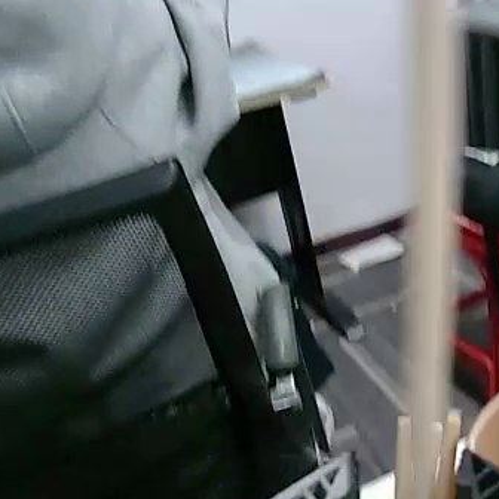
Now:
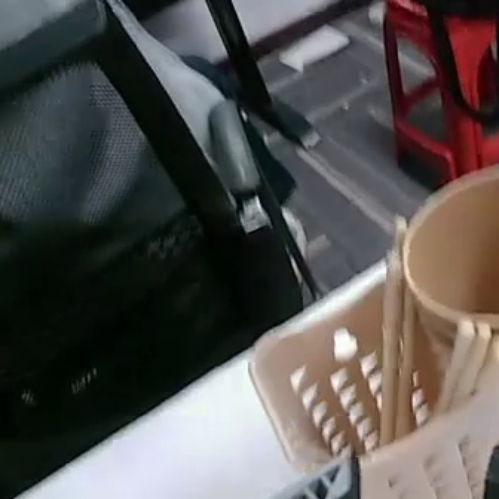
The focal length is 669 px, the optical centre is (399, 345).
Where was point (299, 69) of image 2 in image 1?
[354, 269]
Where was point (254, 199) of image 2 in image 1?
[289, 378]
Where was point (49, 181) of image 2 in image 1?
[81, 330]
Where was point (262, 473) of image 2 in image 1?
out of view
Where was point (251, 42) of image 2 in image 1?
[315, 242]
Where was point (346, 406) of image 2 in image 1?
out of view
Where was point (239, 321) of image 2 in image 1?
out of view
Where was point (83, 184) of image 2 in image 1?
[116, 338]
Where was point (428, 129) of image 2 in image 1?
[470, 336]
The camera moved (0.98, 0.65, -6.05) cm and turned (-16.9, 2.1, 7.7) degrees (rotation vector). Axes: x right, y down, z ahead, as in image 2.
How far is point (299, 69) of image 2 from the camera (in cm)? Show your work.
Same point in image 1: (354, 269)
Lens distortion: small
With the camera's turn undone = (354, 269) rotated by (16.9, -2.1, -7.7) degrees = (300, 65)
Parallax in y = 65 − 69 = -4 px, too small to triangulate
Depth by eye ≈ 210.1 cm
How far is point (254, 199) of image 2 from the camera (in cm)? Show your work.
Same point in image 1: (289, 378)
Lens distortion: small
With the camera's turn undone = (289, 378) rotated by (16.9, -2.1, -7.7) degrees = (252, 194)
Parallax in y = 194 − 199 = -5 px, too small to triangulate
Depth by eye ≈ 78.8 cm
